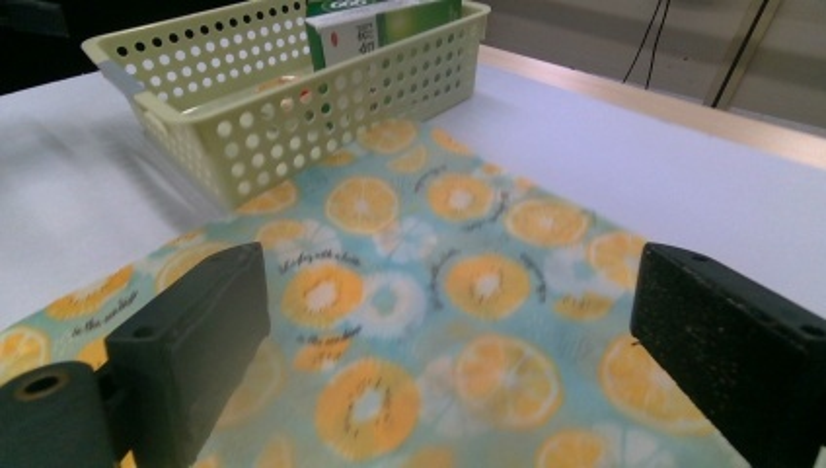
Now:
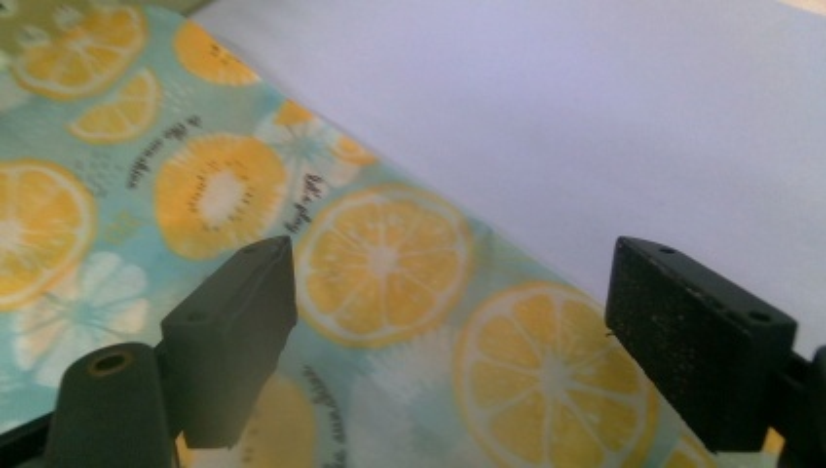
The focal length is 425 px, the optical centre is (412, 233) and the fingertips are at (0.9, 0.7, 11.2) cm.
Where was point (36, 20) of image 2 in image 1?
[364, 124]
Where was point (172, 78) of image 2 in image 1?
[433, 149]
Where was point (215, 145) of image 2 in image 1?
[452, 178]
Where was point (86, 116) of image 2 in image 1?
[393, 161]
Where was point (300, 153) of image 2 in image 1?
[497, 183]
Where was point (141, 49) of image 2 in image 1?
[416, 136]
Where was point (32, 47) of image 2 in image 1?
[363, 134]
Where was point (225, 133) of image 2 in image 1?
[457, 173]
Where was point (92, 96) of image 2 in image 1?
[396, 154]
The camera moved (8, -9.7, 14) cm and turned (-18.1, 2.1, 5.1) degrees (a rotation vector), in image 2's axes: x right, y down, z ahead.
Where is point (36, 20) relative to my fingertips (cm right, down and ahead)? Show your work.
Match in image 1: (364, 124)
Lens distortion: small
With the camera's turn undone = (364, 124) rotated by (18.1, -2.1, -5.1) degrees = (322, -32)
Parallax in x = 322 - 36 = 286 px
Pixels from centre = 322 - 412 = -90 px
Depth = (focal length × move right - pixels from centre × move ahead) / parallax = (425 × 8 - (-90) × 14) / 286 = (3400 - (-1260)) / 286 = 4660 / 286 = 16.3 cm
Right of the camera = (x - centre x) × depth / focal length = (36 - 412) × 16.3 / 425 = -14.4 cm
Down from the camera = (y - centre y) × depth / focal length = (20 - 233) × 16.3 / 425 = -8.2 cm
Offset = (right, down, depth) - fingertips = (-14.4, -8.2, 16.3) - (0.9, 0.7, 11.2) = (-15.3, -8.9, 5.1) cm
Would the fingertips close on that exact spot? no
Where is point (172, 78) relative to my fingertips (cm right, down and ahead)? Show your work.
Match in image 1: (433, 149)
Lens distortion: small
With the camera's turn undone = (433, 149) rotated by (18.1, -2.1, -5.1) degrees = (404, -6)
Parallax in x = 404 - 172 = 232 px
Pixels from centre = 404 - 412 = -8 px
Depth = (focal length × move right - pixels from centre × move ahead) / parallax = (425 × 8 - (-8) × 14) / 232 = (3400 - (-112)) / 232 = 3512 / 232 = 15.1 cm
Right of the camera = (x - centre x) × depth / focal length = (172 - 412) × 15.1 / 425 = -8.5 cm
Down from the camera = (y - centre y) × depth / focal length = (78 - 233) × 15.1 / 425 = -5.5 cm
Offset = (right, down, depth) - fingertips = (-8.5, -5.5, 15.1) - (0.9, 0.7, 11.2) = (-9.4, -6.2, 3.9) cm
Would the fingertips close on that exact spot? no
